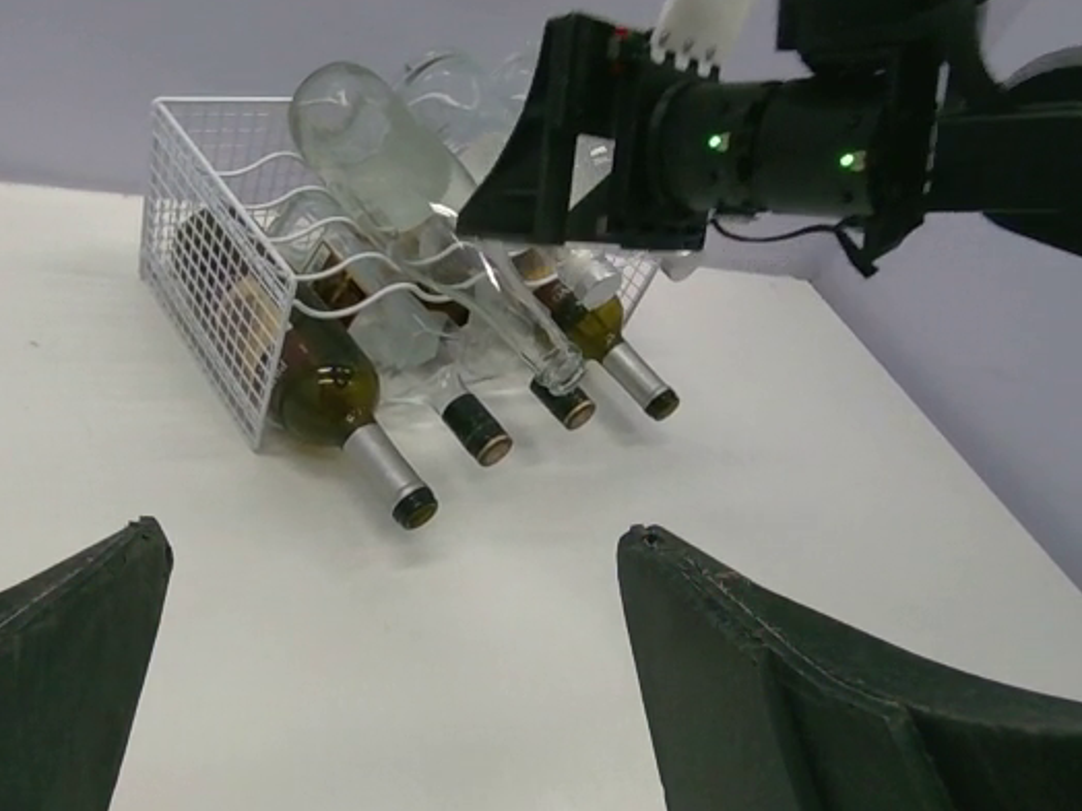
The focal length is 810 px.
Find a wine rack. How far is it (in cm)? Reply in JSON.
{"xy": [234, 333], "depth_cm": 54.0}
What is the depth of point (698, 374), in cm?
79.0
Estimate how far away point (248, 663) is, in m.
0.448
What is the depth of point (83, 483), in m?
0.496
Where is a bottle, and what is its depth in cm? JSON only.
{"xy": [395, 178], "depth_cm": 56.6}
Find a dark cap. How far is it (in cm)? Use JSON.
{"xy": [469, 419], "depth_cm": 55.6}
